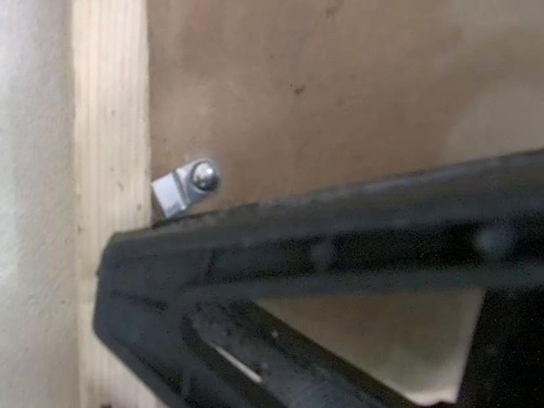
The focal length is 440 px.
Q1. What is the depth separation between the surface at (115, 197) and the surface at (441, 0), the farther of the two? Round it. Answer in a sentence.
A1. I'd say 0.05 metres.

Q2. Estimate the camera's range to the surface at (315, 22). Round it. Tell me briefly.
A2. Depth: 0.11 metres.

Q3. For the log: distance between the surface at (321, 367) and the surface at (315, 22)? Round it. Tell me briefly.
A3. Estimated: 0.07 metres.

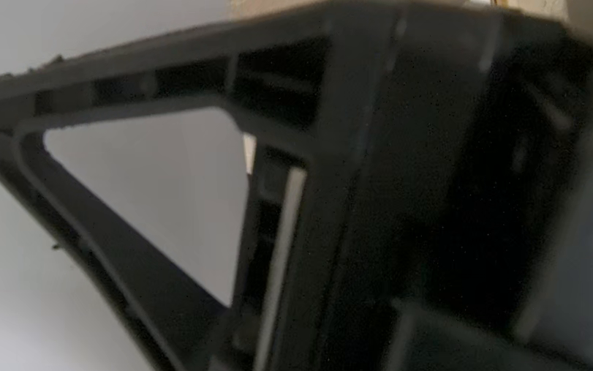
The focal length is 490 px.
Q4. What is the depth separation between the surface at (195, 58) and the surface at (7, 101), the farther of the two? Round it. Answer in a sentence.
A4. I'd say 0.02 metres.

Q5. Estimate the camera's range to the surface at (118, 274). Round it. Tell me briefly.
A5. Depth: 0.08 metres.

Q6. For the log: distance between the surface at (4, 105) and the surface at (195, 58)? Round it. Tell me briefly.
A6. Estimated: 0.05 metres.

